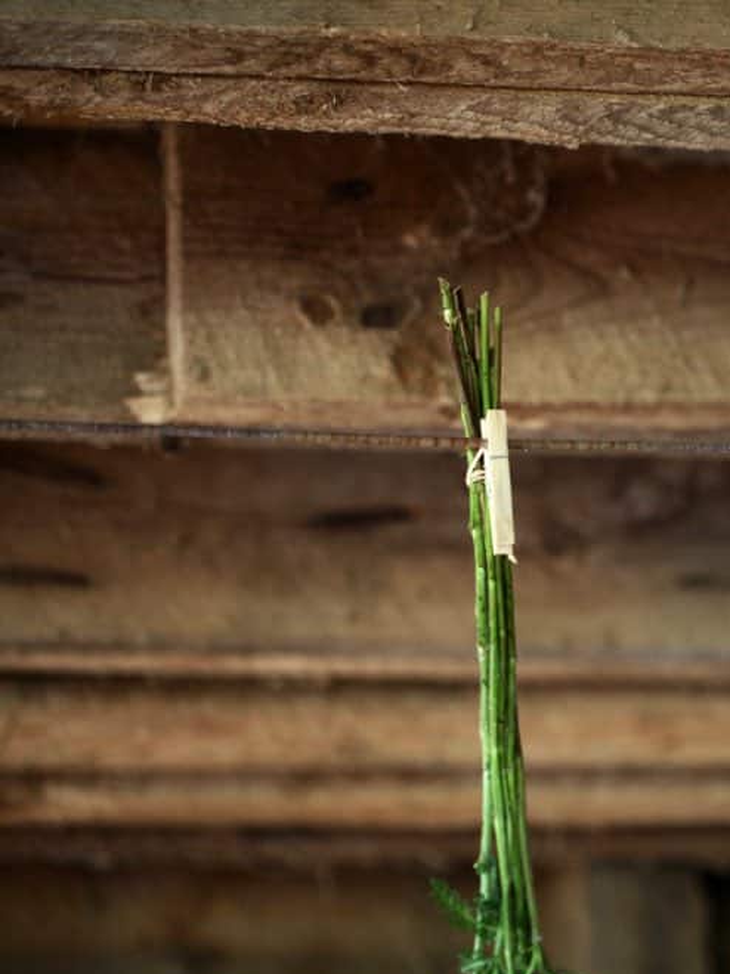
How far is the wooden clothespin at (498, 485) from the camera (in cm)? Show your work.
Opposite edges: (492, 409), (502, 555)
Real span ~ 7.3 cm
Span in pixels = sqrt((502 - 492)**2 + (555 - 409)**2) = 146 px
Focal length ~ 3700 px
Depth = focal length * real span / span in pixels = 3700 * 7.3 / 146 = 185.0 cm
